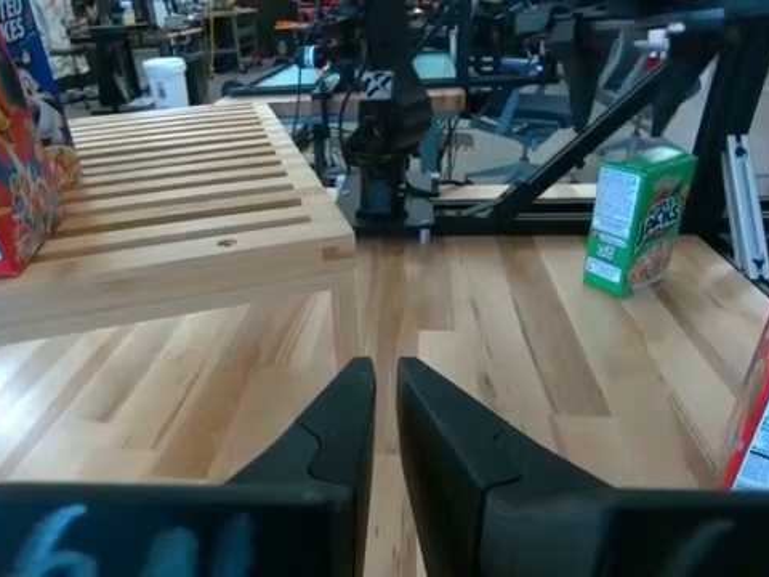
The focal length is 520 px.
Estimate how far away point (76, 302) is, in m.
0.215
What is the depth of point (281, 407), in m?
0.378
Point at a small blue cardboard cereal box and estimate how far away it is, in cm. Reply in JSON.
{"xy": [24, 40], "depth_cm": 27.4}
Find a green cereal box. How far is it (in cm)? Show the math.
Pixel: (644, 181)
Endpoints: (616, 293), (652, 149)
Size in pixels = √((652 - 616)² + (293 - 149)²) = 148 px
True size ≈ 12.9 cm
Distance from the camera = focal length · true size / size in pixels = 520 · 12.9 / 148 = 45.3 cm
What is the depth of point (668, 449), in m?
0.321
